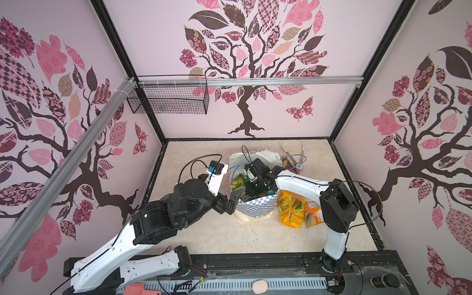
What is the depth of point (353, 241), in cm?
82.1
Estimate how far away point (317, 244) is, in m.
0.814
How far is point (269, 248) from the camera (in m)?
0.810
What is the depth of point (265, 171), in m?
0.726
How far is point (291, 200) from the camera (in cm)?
84.2
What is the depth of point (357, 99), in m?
1.008
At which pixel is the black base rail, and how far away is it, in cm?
(351, 279), 72.6 cm
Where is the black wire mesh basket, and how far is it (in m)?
(173, 93), 0.957 m
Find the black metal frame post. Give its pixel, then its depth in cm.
(116, 39), 76.8 cm
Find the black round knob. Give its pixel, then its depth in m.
(390, 280), 0.637 m
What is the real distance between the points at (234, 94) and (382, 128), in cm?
76.6
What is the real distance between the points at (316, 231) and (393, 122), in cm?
60.1
